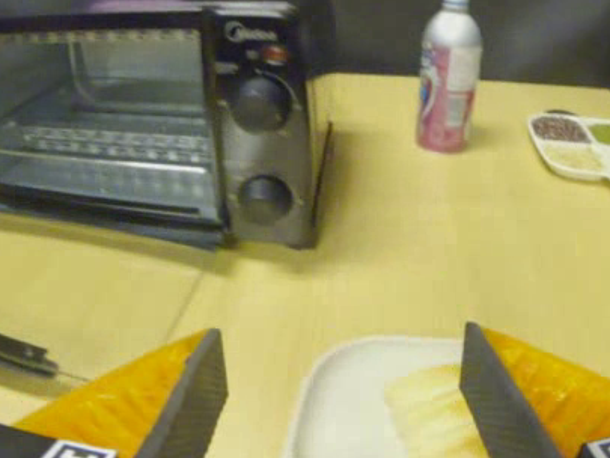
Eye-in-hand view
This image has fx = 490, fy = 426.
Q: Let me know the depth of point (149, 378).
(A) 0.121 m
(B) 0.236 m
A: A
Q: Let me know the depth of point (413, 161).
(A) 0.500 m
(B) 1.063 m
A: A
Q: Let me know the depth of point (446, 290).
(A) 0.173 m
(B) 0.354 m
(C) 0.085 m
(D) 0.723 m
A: B
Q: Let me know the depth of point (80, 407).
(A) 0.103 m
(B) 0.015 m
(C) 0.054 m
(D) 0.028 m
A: A
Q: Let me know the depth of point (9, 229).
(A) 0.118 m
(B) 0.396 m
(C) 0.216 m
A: B
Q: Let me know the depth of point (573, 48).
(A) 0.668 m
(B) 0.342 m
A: A
